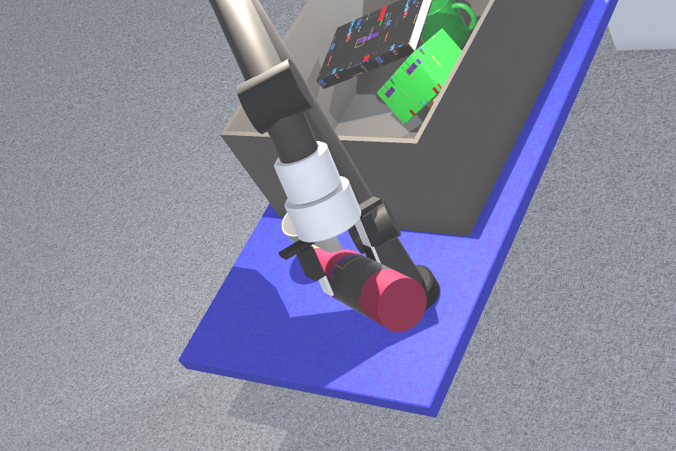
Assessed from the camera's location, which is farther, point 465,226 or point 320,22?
point 320,22

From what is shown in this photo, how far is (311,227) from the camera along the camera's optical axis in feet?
3.997

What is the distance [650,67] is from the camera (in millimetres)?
3218

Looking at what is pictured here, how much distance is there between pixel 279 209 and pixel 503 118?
1.441 feet

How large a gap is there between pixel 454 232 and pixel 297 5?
2683 mm

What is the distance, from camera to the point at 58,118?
457.1 cm

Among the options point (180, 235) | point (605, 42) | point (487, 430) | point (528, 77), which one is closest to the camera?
point (528, 77)

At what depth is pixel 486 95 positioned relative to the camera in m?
1.787

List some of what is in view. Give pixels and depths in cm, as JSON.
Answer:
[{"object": "box", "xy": [420, 77], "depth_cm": 182.5}]

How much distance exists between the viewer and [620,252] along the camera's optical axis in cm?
282.8

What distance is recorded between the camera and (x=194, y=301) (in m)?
3.440

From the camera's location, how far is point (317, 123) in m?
1.518

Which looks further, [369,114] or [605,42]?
[605,42]

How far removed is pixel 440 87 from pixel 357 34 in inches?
9.93

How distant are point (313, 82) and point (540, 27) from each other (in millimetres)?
425

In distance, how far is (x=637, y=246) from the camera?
9.240ft

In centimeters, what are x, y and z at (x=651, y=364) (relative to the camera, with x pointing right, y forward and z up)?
(72.9, 257.5, -32.3)

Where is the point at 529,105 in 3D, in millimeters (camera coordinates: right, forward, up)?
(328, 1902, 206)
